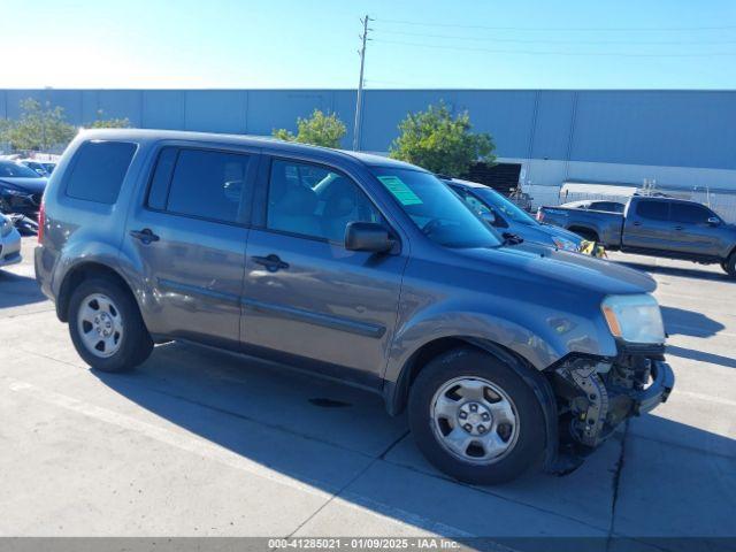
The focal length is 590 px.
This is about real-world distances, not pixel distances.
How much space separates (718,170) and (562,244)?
4077 cm

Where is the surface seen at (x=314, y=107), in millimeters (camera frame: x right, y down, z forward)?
(-4728, -14896, 52250)

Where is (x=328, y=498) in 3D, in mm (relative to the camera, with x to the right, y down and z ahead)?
(-221, 1242, 3299)

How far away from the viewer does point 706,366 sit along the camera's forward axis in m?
6.45

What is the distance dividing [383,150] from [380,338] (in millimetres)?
48673

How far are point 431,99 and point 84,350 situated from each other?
4682 centimetres

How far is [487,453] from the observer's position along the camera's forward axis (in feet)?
11.6

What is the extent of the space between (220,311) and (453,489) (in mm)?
2030

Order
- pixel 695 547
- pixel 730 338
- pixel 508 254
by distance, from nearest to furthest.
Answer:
pixel 695 547 < pixel 508 254 < pixel 730 338

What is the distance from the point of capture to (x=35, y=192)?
14055mm

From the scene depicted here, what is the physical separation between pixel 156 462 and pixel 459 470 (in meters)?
1.82

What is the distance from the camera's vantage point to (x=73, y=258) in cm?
482

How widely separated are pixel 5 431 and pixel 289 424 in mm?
1825

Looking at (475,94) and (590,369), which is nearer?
(590,369)

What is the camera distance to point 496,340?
3.39 meters

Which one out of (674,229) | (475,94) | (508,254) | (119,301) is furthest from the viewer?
(475,94)

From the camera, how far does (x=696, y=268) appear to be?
669 inches

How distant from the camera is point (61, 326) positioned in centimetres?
626

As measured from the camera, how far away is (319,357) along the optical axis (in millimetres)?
3971

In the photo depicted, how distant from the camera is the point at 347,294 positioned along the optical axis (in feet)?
12.4

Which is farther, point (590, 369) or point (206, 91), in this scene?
point (206, 91)

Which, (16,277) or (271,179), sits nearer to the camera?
(271,179)

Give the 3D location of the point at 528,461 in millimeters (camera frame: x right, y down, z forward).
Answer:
(919, 1064, 3387)
